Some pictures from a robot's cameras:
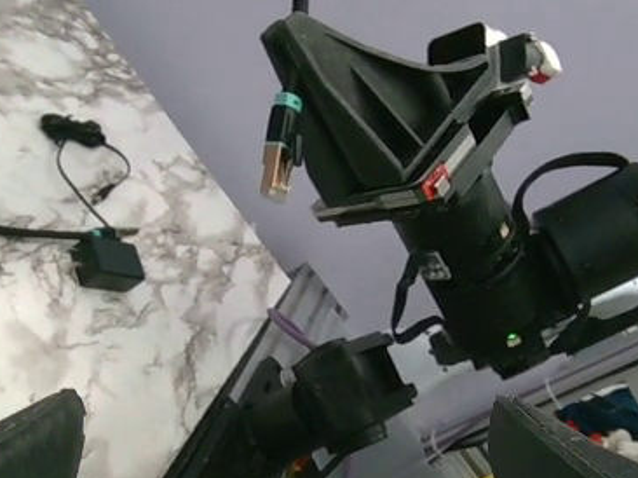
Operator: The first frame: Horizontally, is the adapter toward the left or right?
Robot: left
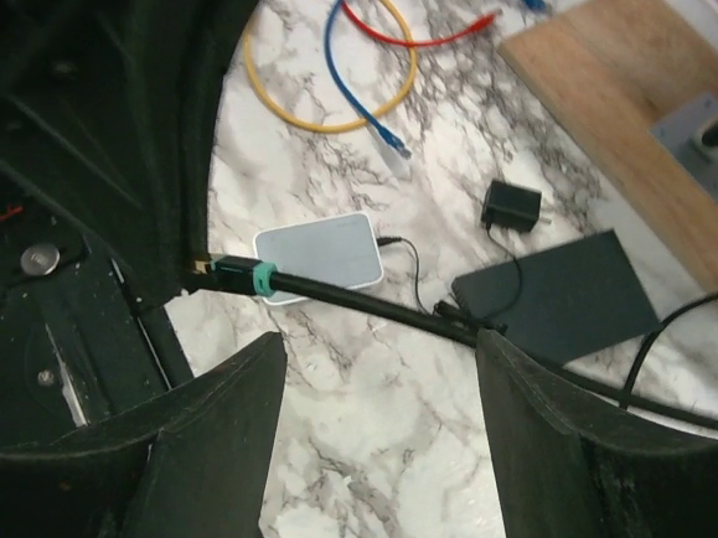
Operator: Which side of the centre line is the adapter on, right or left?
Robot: right
